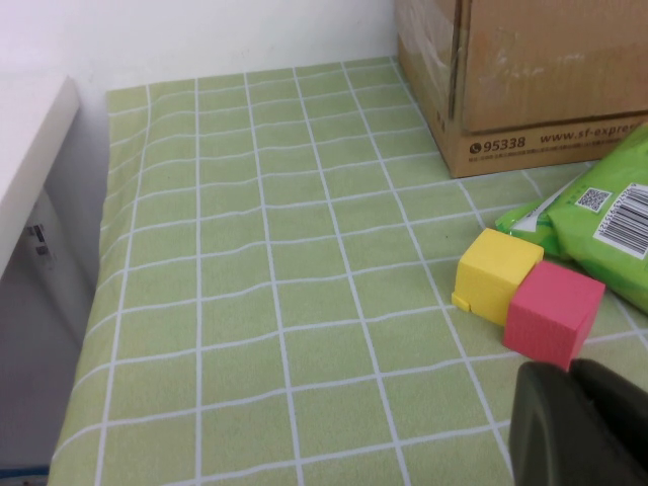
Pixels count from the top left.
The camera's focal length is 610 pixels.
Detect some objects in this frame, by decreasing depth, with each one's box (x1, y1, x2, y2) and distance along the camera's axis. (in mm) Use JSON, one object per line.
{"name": "brown cardboard box", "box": [396, 0, 648, 176], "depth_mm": 412}
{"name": "green plastic package", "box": [496, 125, 648, 313], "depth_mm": 351}
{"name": "yellow cube", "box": [452, 229, 544, 326], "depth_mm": 341}
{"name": "red cube", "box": [503, 261, 604, 370], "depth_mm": 314}

